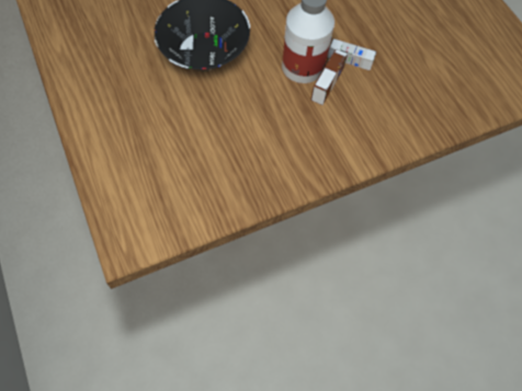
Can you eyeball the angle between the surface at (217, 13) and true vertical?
35 degrees
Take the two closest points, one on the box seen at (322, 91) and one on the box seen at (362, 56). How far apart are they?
0.3 in
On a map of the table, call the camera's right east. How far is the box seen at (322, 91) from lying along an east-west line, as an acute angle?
62 degrees
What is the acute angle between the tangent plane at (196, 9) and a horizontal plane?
56 degrees
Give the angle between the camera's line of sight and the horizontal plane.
65 degrees
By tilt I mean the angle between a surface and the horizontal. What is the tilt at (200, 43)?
0 degrees
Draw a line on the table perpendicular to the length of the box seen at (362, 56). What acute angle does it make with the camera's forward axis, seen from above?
21 degrees
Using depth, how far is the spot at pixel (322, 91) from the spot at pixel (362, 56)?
3.4 in
